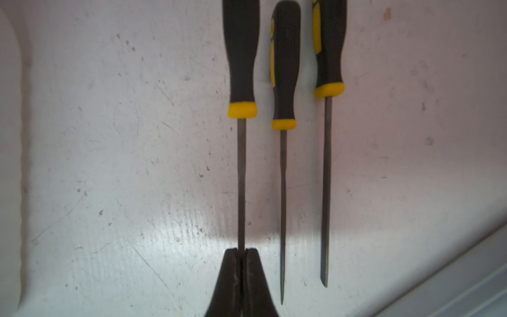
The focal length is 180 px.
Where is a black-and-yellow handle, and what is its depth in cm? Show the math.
Location: (286, 20)
Edge pixels: (270, 64), (299, 65)
Size in pixels = sqrt((299 - 270)**2 + (65 - 64)**2) = 29 px
Real size ~ 1.5 cm
Depth = focal length * real size / size in pixels = 180 * 1.5 / 29 = 9.3 cm
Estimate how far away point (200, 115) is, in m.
0.116
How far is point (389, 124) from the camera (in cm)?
11.6
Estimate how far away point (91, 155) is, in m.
0.119
